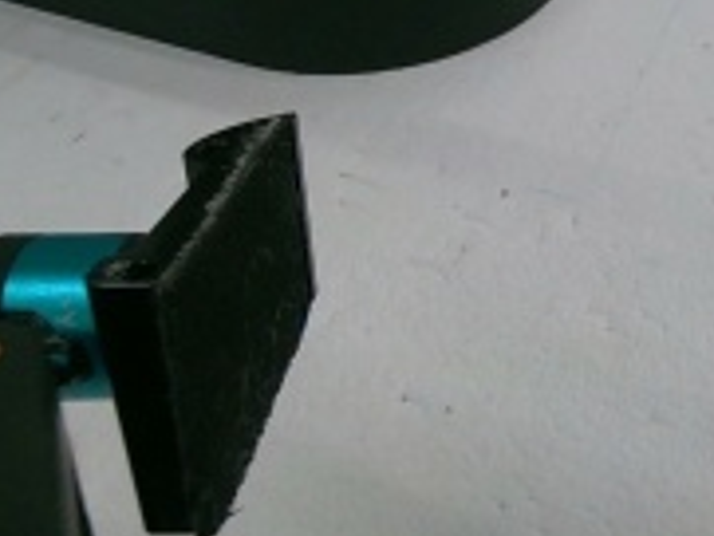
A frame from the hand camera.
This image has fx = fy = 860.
Input: Let me know the depth of the spot at (112, 447). (in inches)
Output: 7.6 inches
Input: Depth to the spot at (167, 411), please. (in inches)
Output: 3.1 inches
Input: Need depth of the spot at (5, 25) from the camera. (in inches)
Output: 12.5 inches
Input: Is it the spot at (49, 313) or the spot at (234, 53) that's farther from the camera?
Output: the spot at (234, 53)
Input: Estimate how far from the lens the spot at (562, 368) is. (in inches)
Output: 7.2 inches
Input: Estimate the distance between the camera and the spot at (459, 478). (in inches)
Output: 6.7 inches
